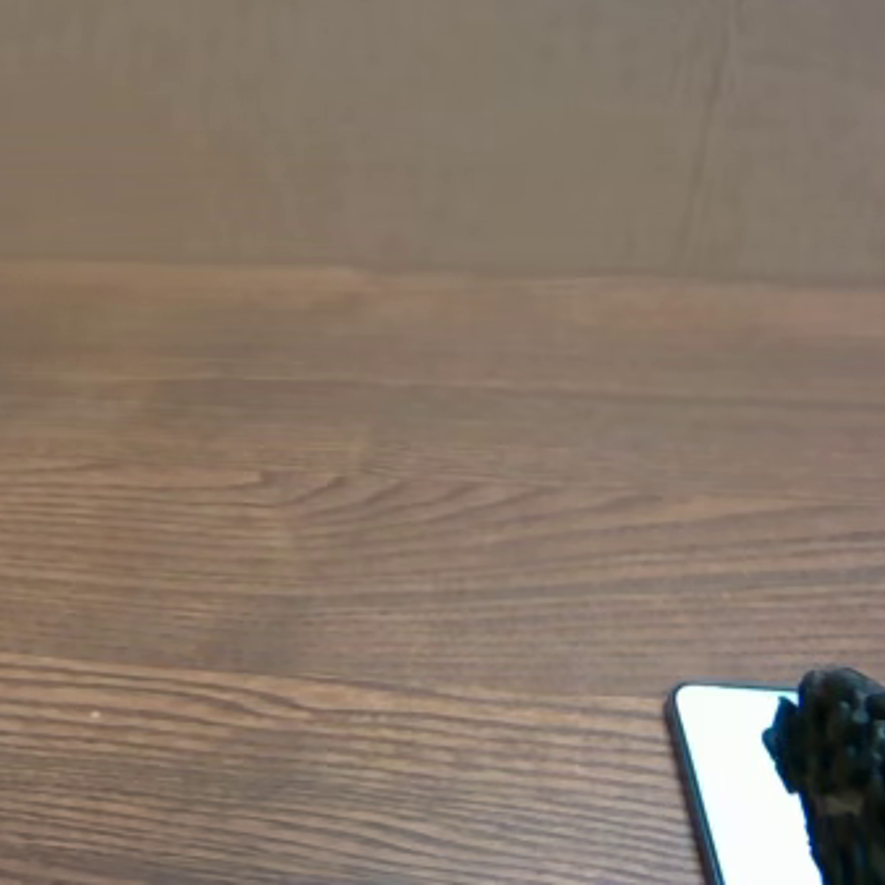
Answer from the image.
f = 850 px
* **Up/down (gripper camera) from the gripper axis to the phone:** down
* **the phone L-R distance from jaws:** right 12.8 centimeters
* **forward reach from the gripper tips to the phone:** 10.6 centimeters
